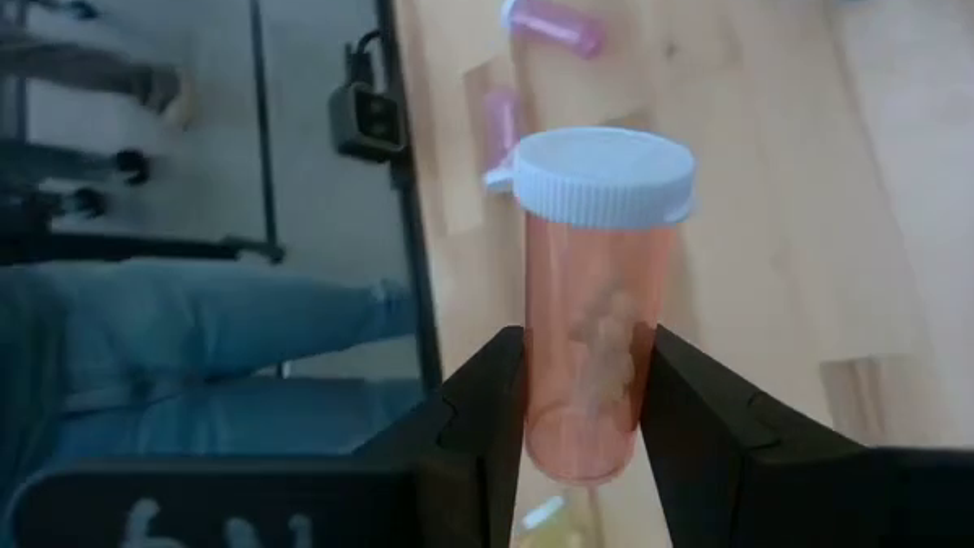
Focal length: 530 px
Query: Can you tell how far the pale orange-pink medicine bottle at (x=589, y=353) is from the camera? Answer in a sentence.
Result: The camera sees the pale orange-pink medicine bottle at (x=589, y=353) at a depth of 8.5 cm.
